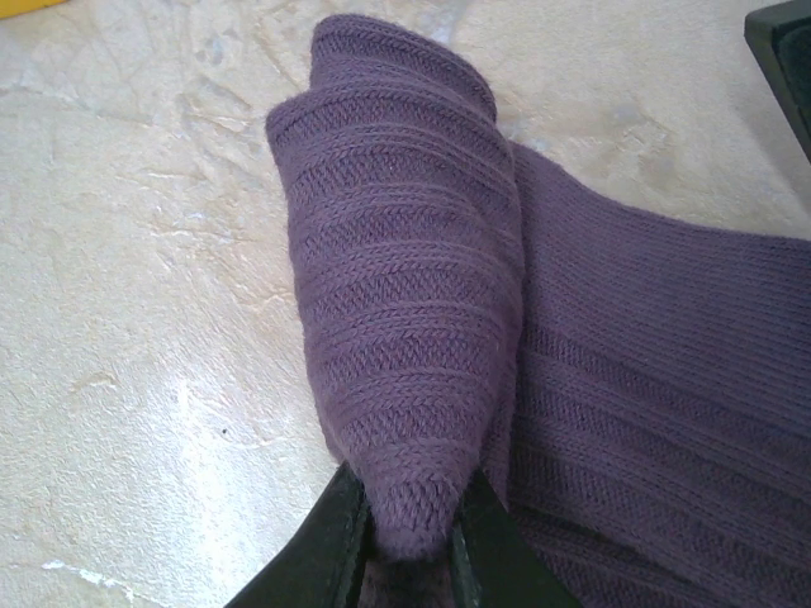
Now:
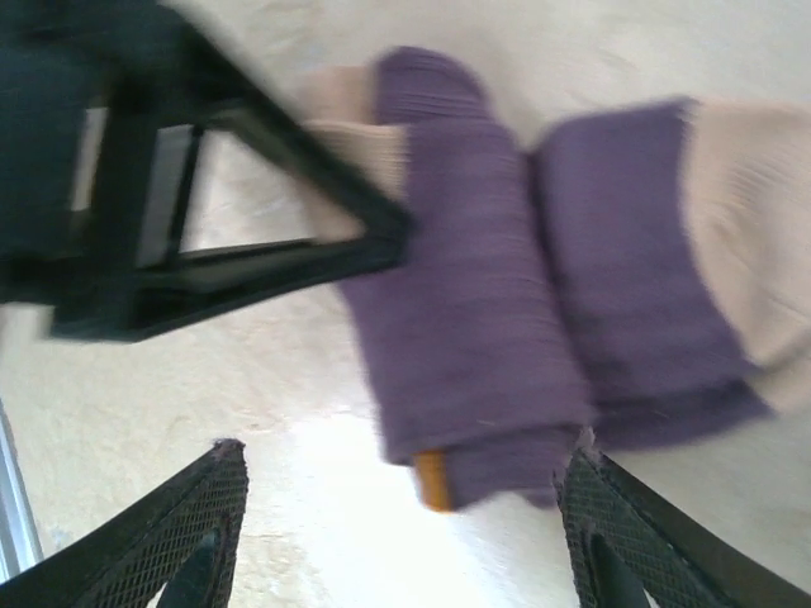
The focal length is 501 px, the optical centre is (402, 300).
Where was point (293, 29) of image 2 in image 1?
out of view
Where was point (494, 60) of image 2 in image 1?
[698, 98]
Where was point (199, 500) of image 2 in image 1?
on the gripper
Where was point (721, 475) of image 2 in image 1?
out of view
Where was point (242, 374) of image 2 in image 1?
[229, 349]
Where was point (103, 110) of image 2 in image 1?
out of view
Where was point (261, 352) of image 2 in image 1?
[270, 329]
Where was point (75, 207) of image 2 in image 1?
out of view
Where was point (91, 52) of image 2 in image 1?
out of view
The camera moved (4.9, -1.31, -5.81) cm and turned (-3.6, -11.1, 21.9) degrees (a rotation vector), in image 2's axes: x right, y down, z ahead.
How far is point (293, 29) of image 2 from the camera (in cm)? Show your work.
Match in image 1: out of view, so can't triangulate
Depth ≈ 22.6 cm
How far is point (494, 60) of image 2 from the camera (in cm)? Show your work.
Match in image 1: (698, 98)
Lens distortion: small
With the camera's turn undone = (698, 98) rotated by (3.6, 11.1, -21.9) degrees = (732, -103)
Shift in x = 732 − 494 = 238 px
Pixels from centre = 732 − 402 = 330 px
Depth = (focal length × move right − pixels from centre × move ahead) / shift = (501 × 4.9 − 330 × (-5.81)) / 238 = (2454.9 − (-1917.3)) / 238 = 4372.2 / 238 = 18.4 cm
